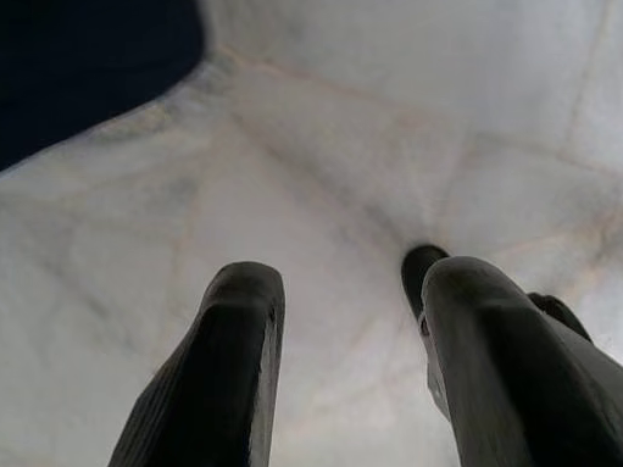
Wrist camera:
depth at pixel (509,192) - 23 inches
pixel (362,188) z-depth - 24 inches
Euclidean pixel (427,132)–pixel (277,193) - 8 inches
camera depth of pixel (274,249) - 25 inches
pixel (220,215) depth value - 25 inches
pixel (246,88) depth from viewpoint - 24 inches
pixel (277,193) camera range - 25 inches
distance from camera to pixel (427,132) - 23 inches
